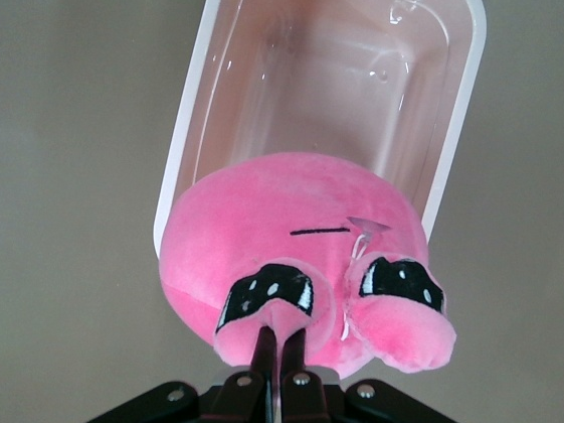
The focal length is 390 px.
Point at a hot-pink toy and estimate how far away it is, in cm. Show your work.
Pixel: (289, 243)
Edges: (161, 276), (427, 256)
Size in the image = sqrt((427 - 161)**2 + (276 - 256)**2) = 267 px
Actual size ~ 14.1 cm
Depth = focal length * actual size / size in the image = 390 * 14.1 / 267 = 20.6 cm
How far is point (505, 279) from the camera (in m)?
0.48
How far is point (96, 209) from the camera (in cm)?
48.0
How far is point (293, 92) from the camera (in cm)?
46.4
